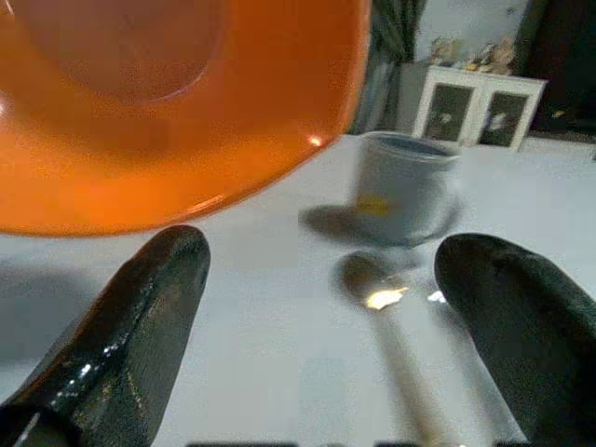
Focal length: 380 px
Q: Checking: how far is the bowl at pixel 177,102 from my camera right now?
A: That's 19.0 centimeters.
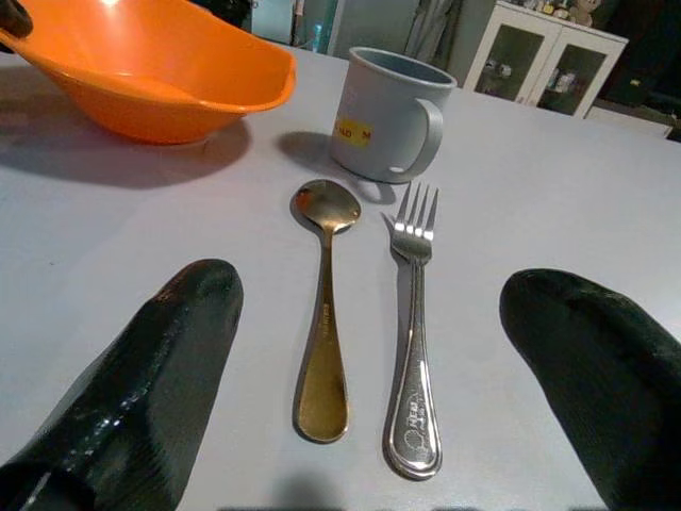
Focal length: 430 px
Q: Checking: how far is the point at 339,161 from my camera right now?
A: That's 32.6 centimeters.
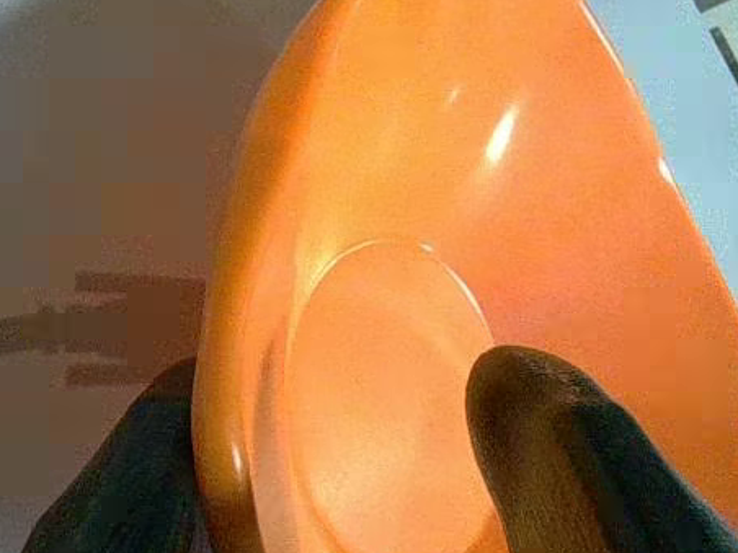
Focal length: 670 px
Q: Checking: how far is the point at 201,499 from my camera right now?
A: That's 6.7 centimeters.
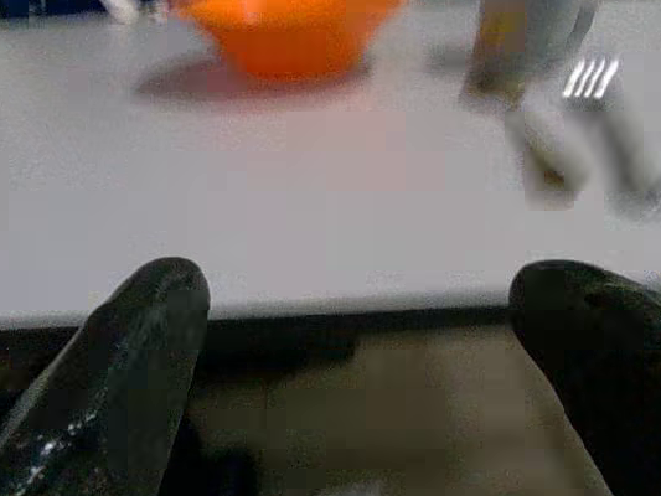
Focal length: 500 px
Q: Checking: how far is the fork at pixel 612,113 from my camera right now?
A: That's 29.4 centimeters.
